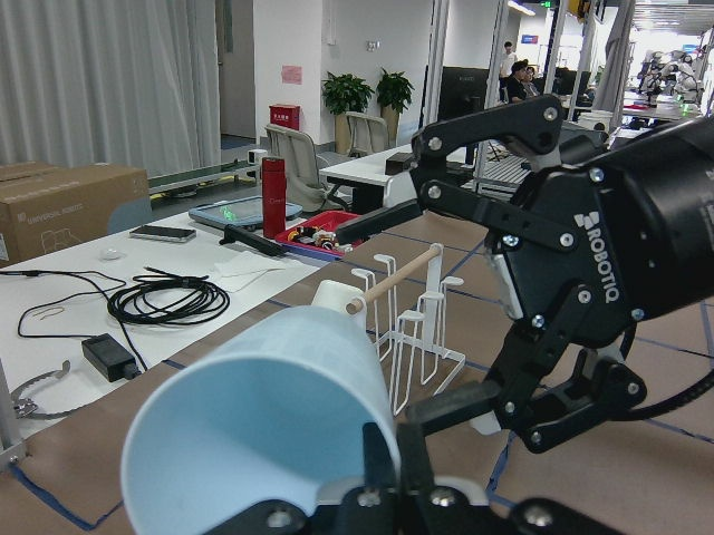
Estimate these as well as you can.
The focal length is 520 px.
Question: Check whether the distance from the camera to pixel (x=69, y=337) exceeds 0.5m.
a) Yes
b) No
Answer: a

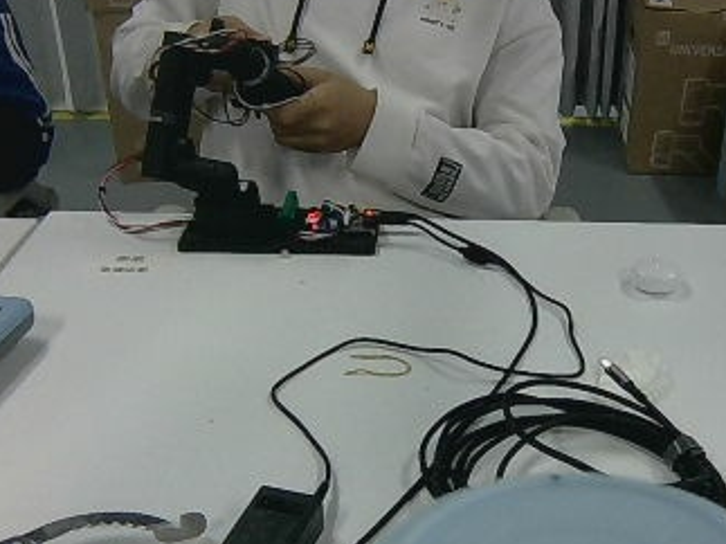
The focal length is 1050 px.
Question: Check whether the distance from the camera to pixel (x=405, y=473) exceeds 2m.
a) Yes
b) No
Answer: b

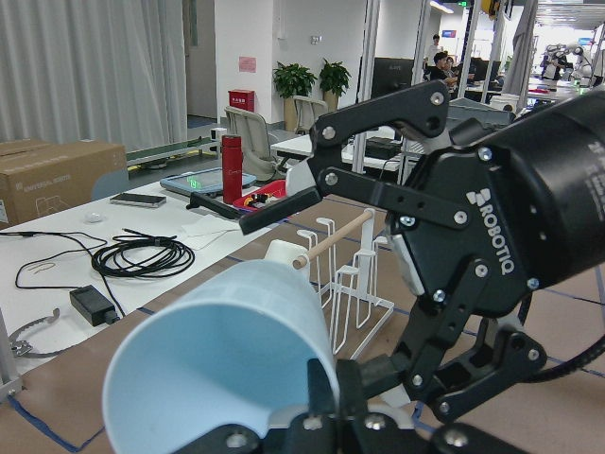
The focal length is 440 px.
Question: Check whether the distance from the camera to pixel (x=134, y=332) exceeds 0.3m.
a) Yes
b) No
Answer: b

